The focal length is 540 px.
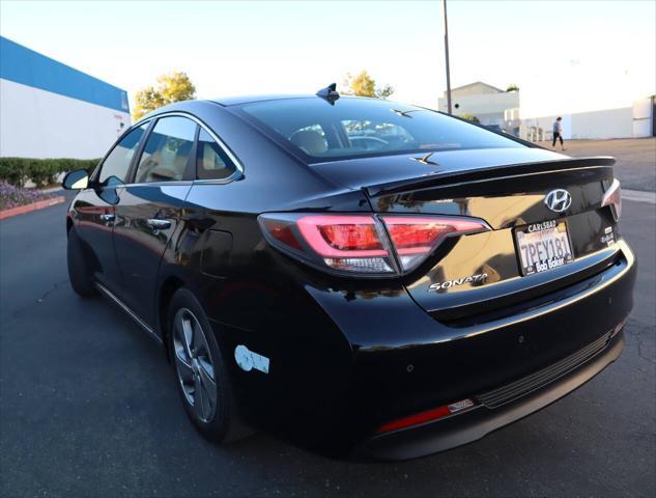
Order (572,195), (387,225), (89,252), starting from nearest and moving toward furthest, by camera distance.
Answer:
1. (387,225)
2. (572,195)
3. (89,252)

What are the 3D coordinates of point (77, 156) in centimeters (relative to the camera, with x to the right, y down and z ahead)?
(-1399, -517, 2997)

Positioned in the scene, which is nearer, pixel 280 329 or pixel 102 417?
pixel 280 329

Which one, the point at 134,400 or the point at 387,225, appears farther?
the point at 134,400

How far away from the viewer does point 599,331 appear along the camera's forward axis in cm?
215

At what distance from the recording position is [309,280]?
5.65ft

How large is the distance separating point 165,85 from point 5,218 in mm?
43360

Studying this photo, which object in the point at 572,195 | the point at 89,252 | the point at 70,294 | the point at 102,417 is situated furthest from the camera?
the point at 70,294

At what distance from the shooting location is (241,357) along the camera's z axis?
79.7 inches

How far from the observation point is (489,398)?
6.04 feet

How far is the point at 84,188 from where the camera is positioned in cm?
415

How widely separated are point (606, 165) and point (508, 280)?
0.87m

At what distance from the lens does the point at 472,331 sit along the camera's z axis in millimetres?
1729

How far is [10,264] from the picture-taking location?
6703 mm

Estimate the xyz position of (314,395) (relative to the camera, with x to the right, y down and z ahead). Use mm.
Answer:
(-44, 483, 1770)

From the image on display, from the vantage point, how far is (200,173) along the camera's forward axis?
2512 mm

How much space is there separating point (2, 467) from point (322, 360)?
1720 mm

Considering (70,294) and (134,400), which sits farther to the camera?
(70,294)

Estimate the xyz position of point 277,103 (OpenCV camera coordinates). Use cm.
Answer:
(-26, -76, 280)

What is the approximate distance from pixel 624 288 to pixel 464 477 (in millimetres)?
1045

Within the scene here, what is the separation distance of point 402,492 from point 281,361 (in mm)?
781

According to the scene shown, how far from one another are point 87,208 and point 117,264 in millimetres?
873

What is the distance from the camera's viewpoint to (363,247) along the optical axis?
5.52ft
